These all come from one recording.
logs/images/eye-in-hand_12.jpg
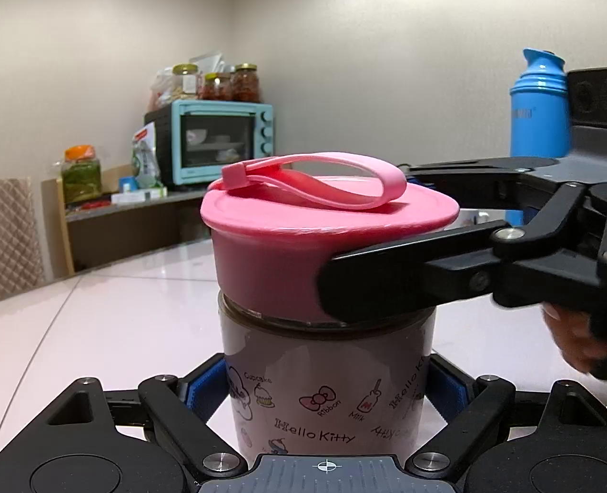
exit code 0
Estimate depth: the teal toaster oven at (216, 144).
48.2 inches
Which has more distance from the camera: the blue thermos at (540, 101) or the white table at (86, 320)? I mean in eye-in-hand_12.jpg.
the blue thermos
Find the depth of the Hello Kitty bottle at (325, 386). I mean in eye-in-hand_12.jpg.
3.6 inches
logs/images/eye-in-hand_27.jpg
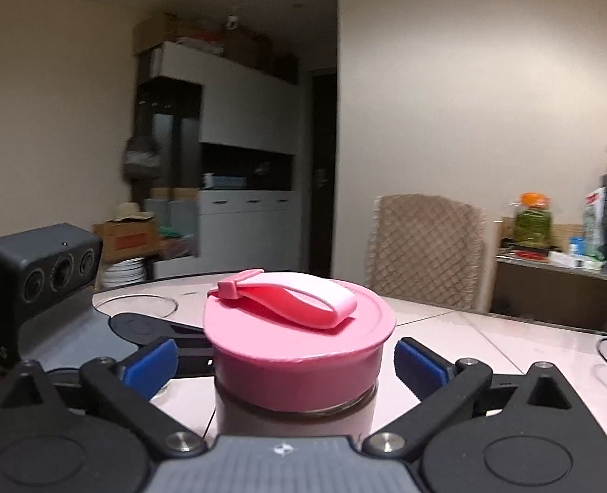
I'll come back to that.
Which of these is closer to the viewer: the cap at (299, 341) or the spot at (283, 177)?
the cap at (299, 341)
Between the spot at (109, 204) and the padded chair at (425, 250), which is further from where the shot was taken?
the spot at (109, 204)
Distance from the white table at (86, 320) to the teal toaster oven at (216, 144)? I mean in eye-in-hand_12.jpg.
39.1 inches
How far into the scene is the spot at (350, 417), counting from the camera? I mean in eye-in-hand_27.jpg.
5.2 inches
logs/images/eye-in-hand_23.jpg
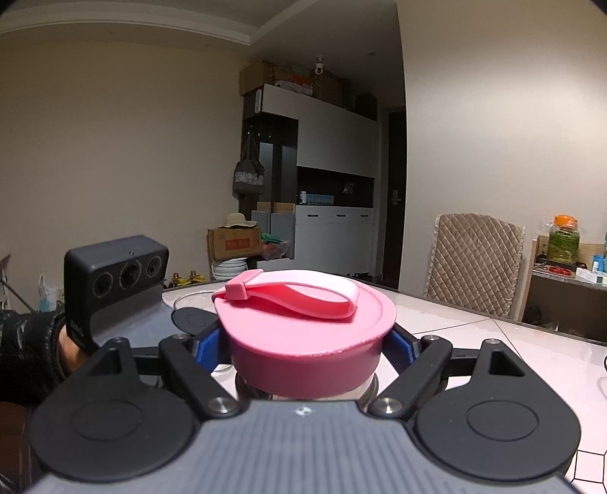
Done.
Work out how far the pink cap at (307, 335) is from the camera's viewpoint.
4.2 inches
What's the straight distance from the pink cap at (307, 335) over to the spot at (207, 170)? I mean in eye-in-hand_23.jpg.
93.7 inches
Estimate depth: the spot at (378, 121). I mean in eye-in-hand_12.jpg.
42.9 inches
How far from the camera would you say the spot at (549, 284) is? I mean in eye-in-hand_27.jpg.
38.6 inches
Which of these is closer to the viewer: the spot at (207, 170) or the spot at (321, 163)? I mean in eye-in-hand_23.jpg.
the spot at (207, 170)
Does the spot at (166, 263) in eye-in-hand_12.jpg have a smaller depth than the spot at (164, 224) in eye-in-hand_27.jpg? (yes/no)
yes
